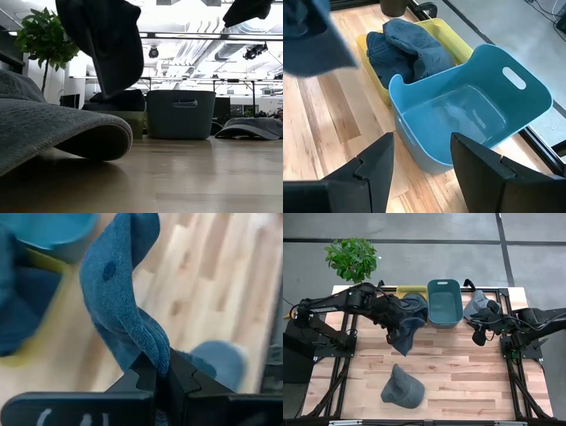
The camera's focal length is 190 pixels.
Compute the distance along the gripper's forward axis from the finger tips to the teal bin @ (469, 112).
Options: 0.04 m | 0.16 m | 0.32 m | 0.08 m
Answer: 0.32 m
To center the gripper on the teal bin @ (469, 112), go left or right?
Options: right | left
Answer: right
